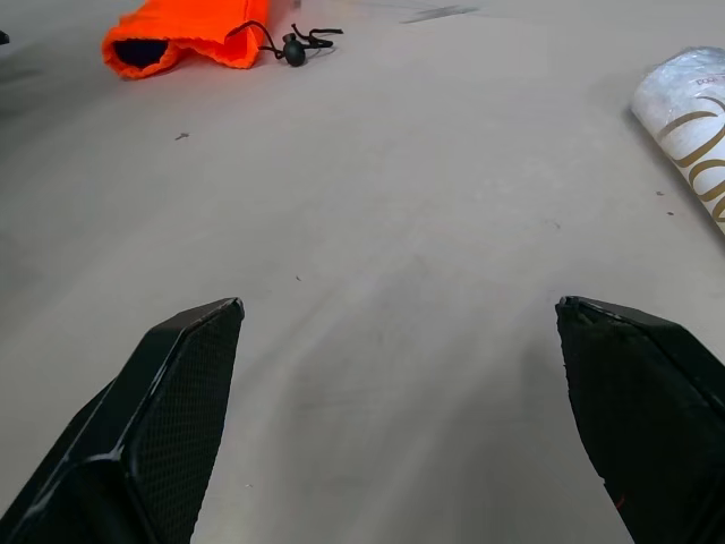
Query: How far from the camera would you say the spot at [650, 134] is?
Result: 193mm.
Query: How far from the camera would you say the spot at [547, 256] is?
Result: 161mm.
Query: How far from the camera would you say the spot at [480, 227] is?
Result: 176mm.
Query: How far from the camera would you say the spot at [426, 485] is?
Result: 115mm.
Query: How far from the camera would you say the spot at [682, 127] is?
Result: 174mm.
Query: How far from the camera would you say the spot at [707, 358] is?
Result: 65mm.
